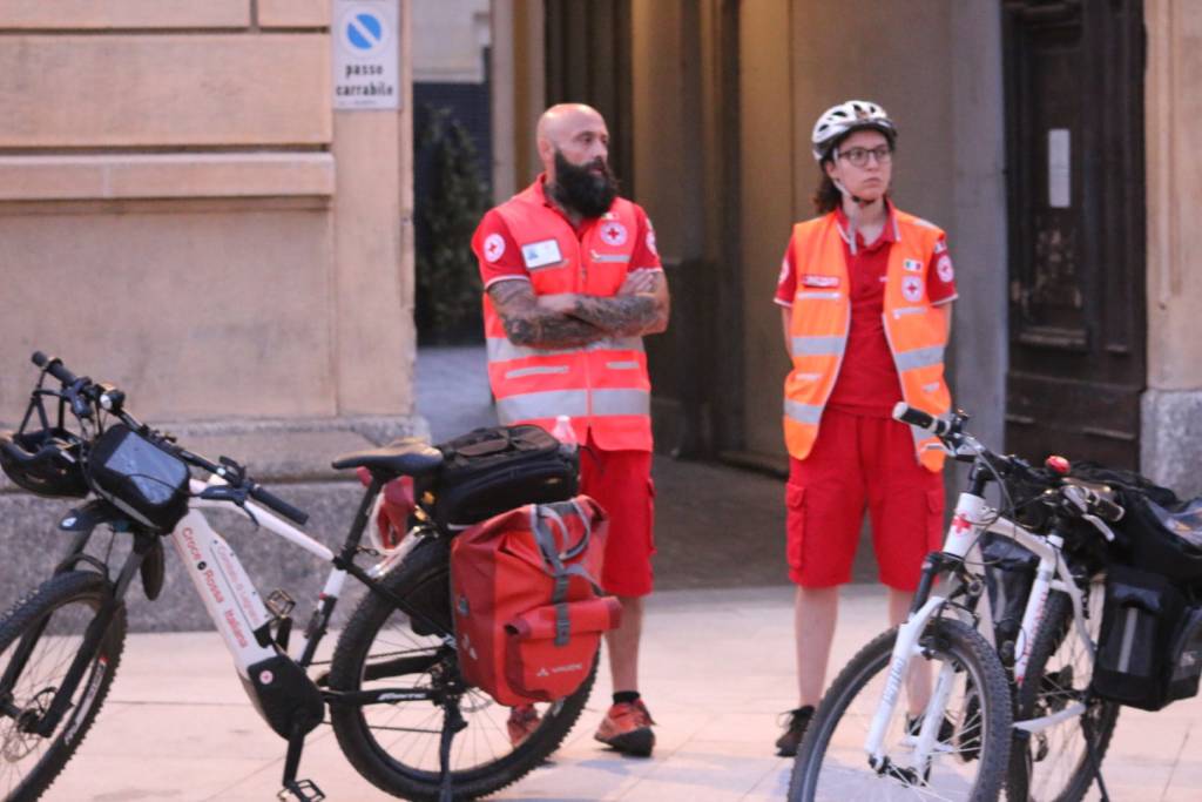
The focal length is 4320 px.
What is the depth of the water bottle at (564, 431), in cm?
1170.3
